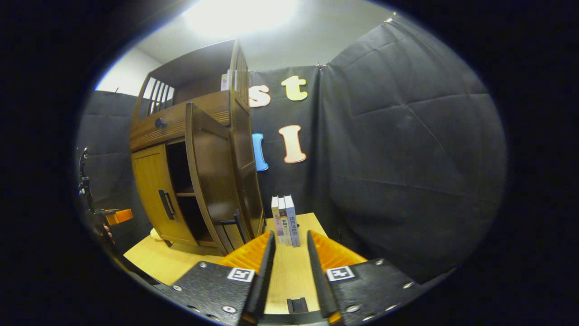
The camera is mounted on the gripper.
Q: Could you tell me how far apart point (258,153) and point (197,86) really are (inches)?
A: 28.2 in
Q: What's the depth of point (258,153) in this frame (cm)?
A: 103.6 cm
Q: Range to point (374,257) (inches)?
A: 20.2 in
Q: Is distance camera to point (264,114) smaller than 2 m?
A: yes
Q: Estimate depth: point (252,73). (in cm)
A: 106.9 cm
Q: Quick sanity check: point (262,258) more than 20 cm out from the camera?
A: no
